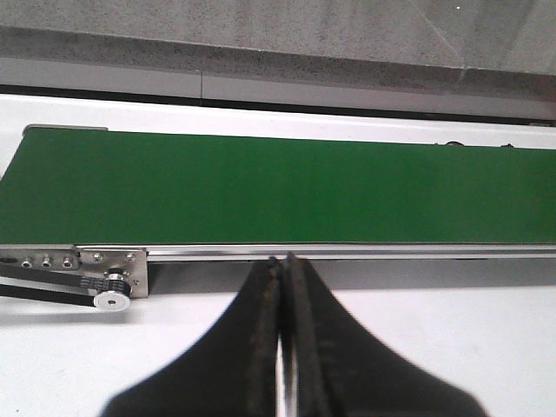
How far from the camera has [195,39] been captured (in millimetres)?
557

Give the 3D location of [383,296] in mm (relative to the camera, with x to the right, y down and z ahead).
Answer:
(104, 107, 425)

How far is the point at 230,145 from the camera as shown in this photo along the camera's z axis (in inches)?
17.73

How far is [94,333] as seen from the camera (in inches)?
14.03

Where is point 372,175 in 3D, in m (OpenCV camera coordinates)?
(0.098, -0.015, 0.447)

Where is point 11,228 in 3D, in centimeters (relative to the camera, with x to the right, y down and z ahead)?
(-21.0, 3.0, 33.8)

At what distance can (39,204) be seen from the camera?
1.176 ft

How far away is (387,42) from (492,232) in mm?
355

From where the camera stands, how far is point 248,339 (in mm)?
76

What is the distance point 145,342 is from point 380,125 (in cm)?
45.4

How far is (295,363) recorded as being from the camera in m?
0.081

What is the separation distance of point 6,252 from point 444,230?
0.369 metres

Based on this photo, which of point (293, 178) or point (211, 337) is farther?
point (293, 178)

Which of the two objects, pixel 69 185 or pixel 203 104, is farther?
pixel 203 104

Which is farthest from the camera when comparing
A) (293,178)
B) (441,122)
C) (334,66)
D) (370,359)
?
(441,122)

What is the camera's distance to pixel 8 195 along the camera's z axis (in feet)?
1.187

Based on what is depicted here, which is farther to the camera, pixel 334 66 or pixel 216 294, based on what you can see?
pixel 334 66

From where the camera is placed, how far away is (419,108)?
0.672 m

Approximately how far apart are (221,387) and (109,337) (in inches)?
13.23

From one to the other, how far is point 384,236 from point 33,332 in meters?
0.307

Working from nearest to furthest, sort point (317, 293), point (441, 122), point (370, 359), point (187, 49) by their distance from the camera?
point (370, 359)
point (317, 293)
point (187, 49)
point (441, 122)

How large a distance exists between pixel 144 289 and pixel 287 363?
1.006 ft

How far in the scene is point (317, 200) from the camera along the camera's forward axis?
0.408m
